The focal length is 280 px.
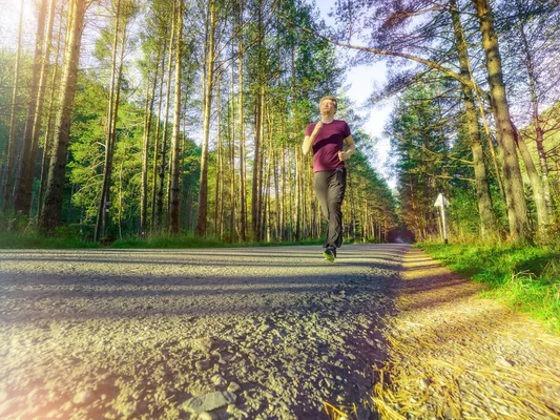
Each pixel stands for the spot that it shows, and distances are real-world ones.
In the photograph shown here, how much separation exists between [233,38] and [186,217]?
38895 mm

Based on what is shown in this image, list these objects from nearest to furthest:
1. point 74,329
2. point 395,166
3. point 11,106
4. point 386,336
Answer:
point 74,329 → point 386,336 → point 11,106 → point 395,166

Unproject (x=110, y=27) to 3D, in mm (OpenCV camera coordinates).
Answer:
(-8483, -9127, 13606)

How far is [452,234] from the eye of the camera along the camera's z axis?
16708 mm

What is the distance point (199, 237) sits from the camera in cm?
988

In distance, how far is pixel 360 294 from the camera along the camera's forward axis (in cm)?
216

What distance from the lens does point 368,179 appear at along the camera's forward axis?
4493 cm

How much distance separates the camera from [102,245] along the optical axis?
7986 millimetres

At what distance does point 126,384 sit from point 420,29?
7.80 metres

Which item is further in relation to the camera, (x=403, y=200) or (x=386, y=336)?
(x=403, y=200)

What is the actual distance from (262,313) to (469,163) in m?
9.97

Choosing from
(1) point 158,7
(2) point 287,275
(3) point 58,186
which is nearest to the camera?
(2) point 287,275

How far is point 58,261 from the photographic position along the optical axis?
301cm

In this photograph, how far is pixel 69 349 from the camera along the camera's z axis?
0.92 metres

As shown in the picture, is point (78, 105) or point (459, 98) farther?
point (78, 105)

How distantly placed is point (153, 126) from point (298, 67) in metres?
13.0

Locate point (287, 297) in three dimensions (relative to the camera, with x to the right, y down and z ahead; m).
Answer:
(0.05, 0.59, 1.88)

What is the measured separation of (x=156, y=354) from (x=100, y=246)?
7.92 m

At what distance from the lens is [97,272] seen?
245 cm

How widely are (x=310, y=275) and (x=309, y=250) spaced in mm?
4817

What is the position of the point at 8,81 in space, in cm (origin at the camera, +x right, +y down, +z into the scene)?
(-617, -293, 610)

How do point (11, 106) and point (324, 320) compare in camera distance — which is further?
point (11, 106)

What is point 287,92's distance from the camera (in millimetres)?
15788
